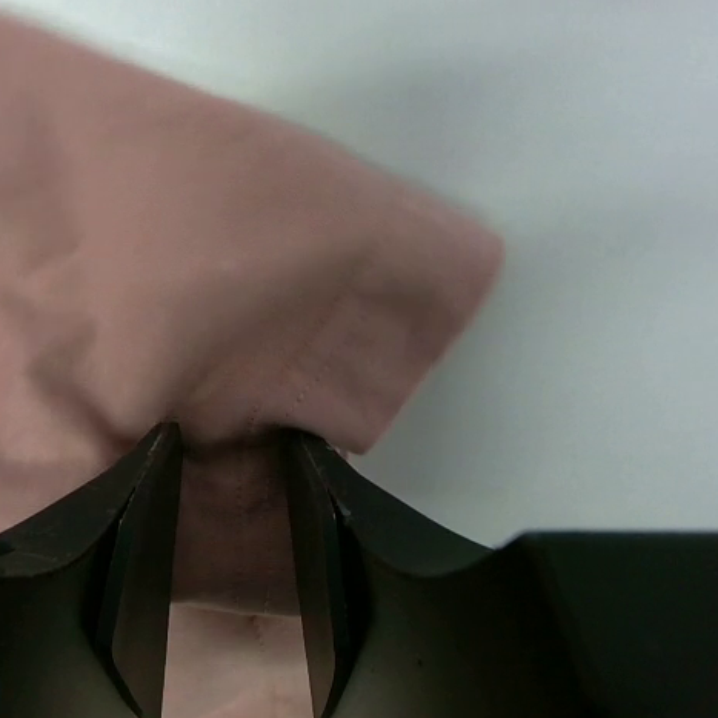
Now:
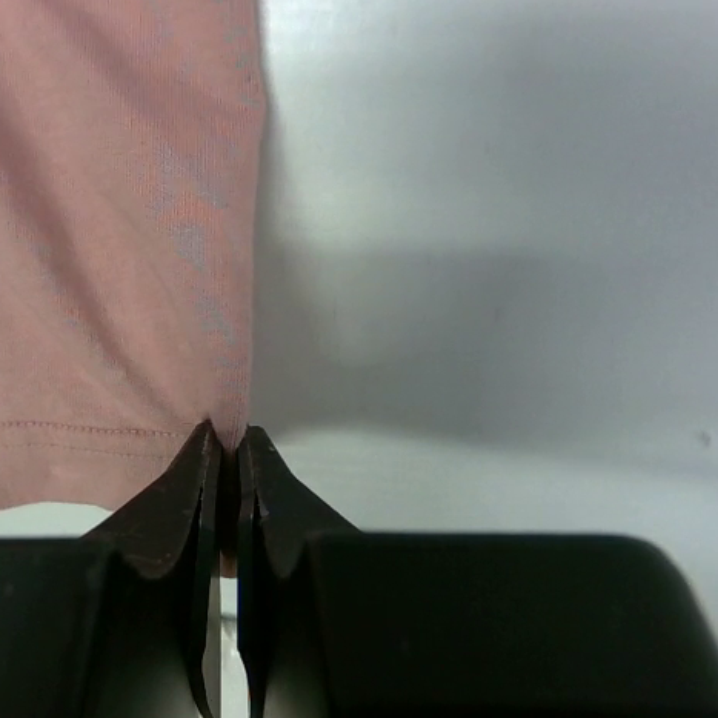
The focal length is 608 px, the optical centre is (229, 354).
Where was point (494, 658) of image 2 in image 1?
on the gripper
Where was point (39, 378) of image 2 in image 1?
out of view
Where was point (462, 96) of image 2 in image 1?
out of view
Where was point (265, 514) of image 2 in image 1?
on the gripper
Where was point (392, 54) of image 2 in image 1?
out of view
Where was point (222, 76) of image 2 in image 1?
out of view
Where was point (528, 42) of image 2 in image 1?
out of view
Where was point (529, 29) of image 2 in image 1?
out of view
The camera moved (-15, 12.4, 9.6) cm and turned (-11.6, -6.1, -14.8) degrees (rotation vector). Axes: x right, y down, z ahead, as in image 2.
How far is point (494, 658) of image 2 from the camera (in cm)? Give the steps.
Same point in image 1: it moves with the camera, so can't triangulate
Depth ≈ 3.0 cm
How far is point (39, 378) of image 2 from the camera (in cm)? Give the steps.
Same point in image 1: out of view, so can't triangulate
Depth ≈ 15.9 cm
